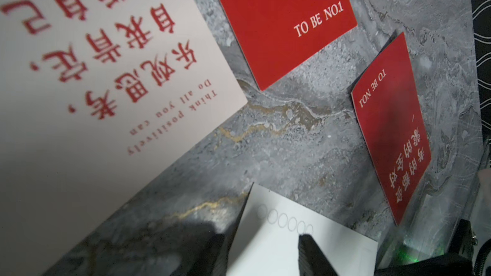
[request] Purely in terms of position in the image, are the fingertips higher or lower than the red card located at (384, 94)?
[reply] lower
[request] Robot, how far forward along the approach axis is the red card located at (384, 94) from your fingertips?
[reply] 0.100 meters
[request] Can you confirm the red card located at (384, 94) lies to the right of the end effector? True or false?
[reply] true
